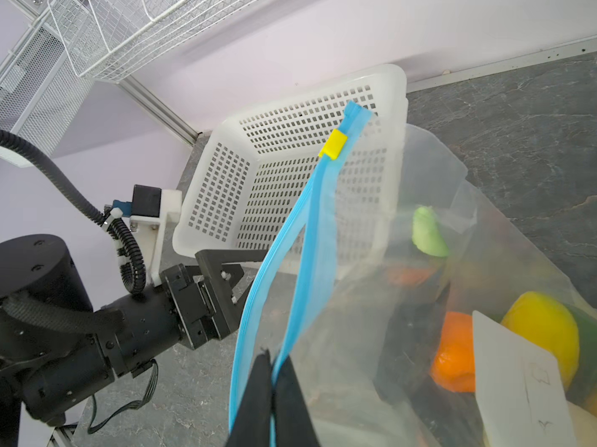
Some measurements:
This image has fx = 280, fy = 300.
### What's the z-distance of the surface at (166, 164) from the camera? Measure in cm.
76.4

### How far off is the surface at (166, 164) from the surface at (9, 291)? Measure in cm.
68.9

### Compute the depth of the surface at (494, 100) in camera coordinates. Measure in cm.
39.0

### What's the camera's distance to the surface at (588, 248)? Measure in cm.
29.5

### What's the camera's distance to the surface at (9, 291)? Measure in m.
0.141

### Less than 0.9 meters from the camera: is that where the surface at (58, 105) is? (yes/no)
Yes.

